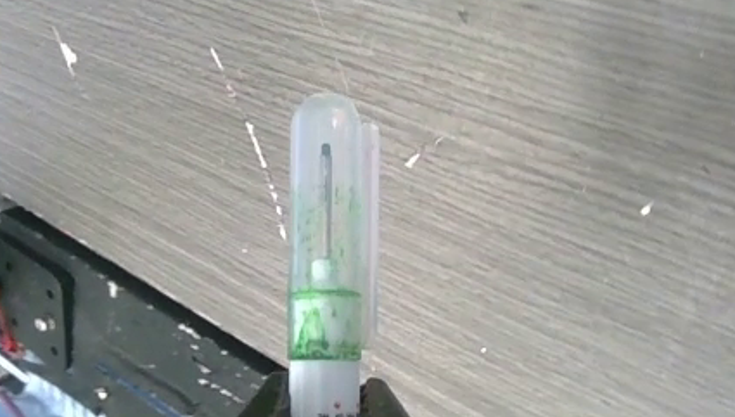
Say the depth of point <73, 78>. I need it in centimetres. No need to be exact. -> 36
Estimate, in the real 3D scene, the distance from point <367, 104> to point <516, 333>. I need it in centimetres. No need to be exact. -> 9
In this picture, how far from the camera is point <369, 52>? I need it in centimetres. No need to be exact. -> 26
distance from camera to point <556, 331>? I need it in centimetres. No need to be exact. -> 25
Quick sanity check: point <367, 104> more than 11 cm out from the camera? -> Yes.
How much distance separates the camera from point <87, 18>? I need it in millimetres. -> 342
